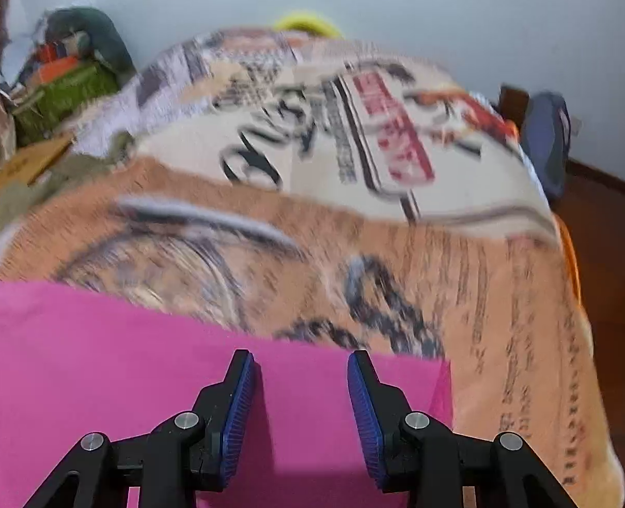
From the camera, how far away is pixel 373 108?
12.35 inches

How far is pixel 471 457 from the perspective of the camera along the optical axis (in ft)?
0.21

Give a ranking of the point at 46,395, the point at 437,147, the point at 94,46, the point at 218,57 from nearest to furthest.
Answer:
the point at 46,395, the point at 437,147, the point at 218,57, the point at 94,46

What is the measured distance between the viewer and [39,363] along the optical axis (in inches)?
4.19

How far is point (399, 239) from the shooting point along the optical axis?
0.613 ft

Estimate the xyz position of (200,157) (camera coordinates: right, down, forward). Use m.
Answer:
(-0.090, -0.081, 0.242)

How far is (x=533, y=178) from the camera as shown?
0.26 meters

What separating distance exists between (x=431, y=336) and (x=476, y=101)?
0.35 m

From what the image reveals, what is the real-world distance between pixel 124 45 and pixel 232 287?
1.66 m

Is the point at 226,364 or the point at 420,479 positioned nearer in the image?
the point at 420,479

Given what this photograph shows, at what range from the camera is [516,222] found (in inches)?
7.48

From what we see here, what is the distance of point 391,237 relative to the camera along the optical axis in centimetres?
18.7

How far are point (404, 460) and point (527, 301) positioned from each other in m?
0.14

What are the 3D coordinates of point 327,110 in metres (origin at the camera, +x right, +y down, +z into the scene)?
(0.018, -0.160, 0.328)

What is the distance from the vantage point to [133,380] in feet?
0.37

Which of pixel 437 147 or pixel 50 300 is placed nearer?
pixel 50 300

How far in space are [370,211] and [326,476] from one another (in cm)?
16.5

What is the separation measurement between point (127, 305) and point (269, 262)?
79 millimetres

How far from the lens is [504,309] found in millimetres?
149

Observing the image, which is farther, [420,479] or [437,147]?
[437,147]

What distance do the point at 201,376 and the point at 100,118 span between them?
597 mm

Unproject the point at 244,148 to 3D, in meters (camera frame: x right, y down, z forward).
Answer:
(-0.057, -0.090, 0.256)

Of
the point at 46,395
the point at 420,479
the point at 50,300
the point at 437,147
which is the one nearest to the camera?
the point at 420,479
